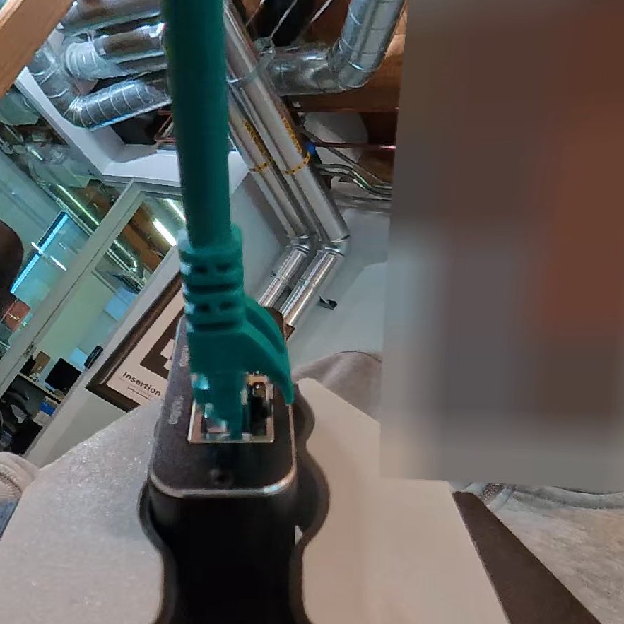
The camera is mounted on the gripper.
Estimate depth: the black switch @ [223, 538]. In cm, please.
About 8.0 cm.
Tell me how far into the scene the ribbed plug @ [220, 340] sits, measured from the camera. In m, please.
About 0.085 m.
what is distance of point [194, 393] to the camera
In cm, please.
About 8.8 cm.
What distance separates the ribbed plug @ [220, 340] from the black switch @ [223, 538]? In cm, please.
About 3.0 cm.
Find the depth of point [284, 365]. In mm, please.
About 93 mm.
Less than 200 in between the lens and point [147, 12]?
Yes.
